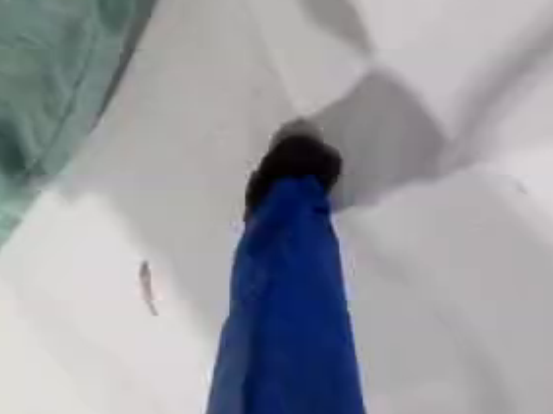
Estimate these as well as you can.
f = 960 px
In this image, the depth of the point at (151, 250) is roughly 18.1 cm.
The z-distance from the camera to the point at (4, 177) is 17.9 cm.
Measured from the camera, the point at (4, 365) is 22.2 cm away.
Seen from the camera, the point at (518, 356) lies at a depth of 16.6 cm.
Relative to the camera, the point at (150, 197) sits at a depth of 17.3 cm.
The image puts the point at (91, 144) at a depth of 16.9 cm.
